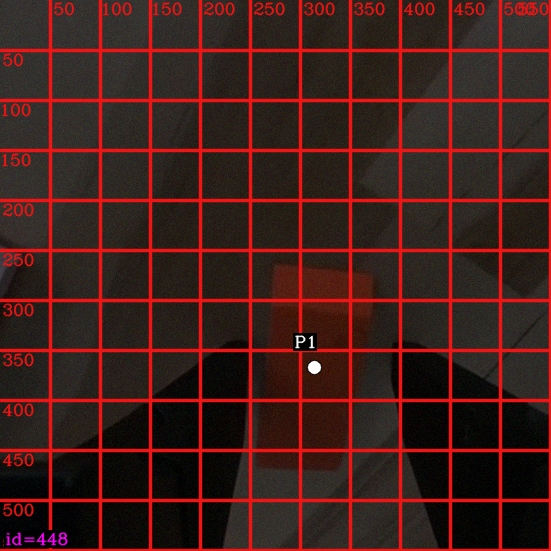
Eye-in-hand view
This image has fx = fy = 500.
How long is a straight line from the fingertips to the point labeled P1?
Around 1.1 cm.

